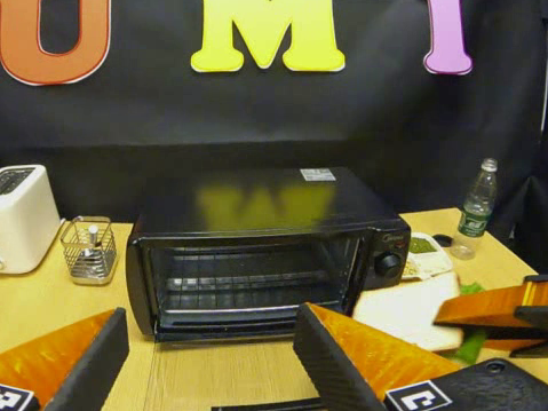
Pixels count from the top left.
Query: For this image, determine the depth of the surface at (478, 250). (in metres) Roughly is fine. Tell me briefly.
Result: 0.66 m, roughly.
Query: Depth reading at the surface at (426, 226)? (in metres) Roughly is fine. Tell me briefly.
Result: I'd say 0.75 m.
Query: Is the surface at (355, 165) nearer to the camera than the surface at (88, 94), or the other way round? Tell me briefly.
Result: The surface at (88, 94), by the look of it.
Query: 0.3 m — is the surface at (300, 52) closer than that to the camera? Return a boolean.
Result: false
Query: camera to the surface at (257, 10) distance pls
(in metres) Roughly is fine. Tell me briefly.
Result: It's roughly 0.66 m from the lens.
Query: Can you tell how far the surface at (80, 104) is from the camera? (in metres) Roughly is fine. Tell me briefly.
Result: Its depth is about 0.64 m.
